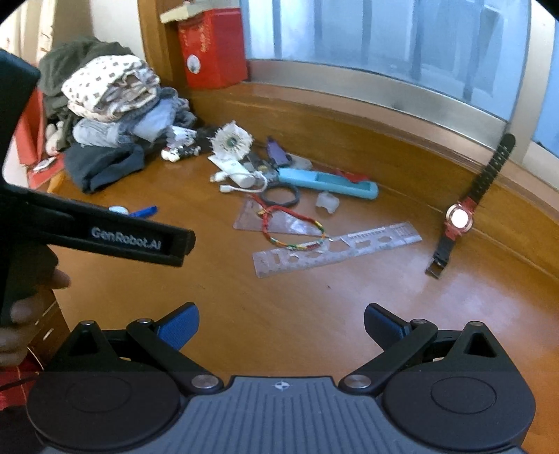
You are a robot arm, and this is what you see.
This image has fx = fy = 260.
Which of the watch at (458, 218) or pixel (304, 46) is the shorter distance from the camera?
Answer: watch at (458, 218)
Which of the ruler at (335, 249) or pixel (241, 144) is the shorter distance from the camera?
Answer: ruler at (335, 249)
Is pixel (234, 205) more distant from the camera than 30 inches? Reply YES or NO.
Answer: NO.
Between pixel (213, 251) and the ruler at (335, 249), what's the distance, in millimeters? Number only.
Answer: 141
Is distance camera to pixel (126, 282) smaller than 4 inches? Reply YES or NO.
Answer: NO.
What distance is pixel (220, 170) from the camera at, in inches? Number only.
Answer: 16.3
